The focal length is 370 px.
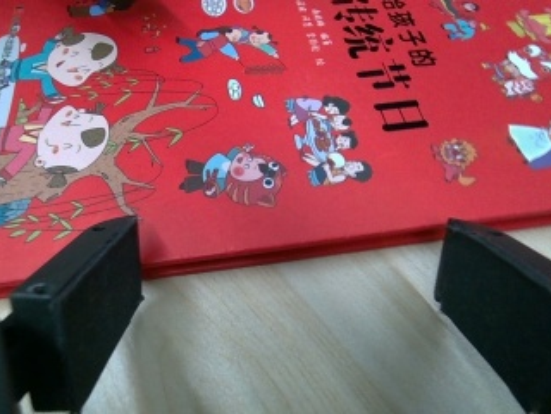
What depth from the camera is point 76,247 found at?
0.226ft

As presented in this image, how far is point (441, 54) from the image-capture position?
134mm

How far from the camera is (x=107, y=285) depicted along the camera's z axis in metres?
0.069

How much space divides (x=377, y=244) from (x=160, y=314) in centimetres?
6.0

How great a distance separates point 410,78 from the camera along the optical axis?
12.6cm

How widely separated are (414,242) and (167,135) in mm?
74

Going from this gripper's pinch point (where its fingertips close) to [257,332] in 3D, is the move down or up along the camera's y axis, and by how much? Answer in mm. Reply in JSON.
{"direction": "down", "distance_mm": 24}

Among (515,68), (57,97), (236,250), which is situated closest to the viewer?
(236,250)

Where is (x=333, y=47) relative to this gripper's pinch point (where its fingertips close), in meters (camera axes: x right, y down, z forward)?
(0.019, -0.064, 0.019)

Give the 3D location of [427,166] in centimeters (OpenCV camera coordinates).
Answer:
(4.2, -1.1, 10.6)

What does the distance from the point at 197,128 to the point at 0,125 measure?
0.059 metres

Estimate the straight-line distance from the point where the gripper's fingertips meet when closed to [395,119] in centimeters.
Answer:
4.9

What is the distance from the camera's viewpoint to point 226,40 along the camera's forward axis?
13.1 centimetres

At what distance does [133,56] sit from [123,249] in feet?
0.260

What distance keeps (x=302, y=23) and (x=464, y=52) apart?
58 mm

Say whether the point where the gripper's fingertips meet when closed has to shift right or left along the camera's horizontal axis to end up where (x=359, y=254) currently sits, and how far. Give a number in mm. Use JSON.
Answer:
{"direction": "right", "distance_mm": 20}

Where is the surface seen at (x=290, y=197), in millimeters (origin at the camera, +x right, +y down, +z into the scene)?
(4, -2, 99)

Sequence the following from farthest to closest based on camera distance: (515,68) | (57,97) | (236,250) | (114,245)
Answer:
(515,68)
(57,97)
(236,250)
(114,245)

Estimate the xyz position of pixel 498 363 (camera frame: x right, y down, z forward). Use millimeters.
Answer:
(42, 30, 73)

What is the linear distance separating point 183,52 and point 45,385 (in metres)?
0.107

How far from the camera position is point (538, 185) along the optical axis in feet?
0.351

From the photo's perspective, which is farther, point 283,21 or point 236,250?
point 283,21

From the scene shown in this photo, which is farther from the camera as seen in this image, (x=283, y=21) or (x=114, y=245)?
(x=283, y=21)

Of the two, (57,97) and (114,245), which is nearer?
(114,245)

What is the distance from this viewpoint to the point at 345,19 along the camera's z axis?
141mm

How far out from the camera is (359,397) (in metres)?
0.092

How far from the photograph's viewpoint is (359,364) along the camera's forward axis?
0.315 ft
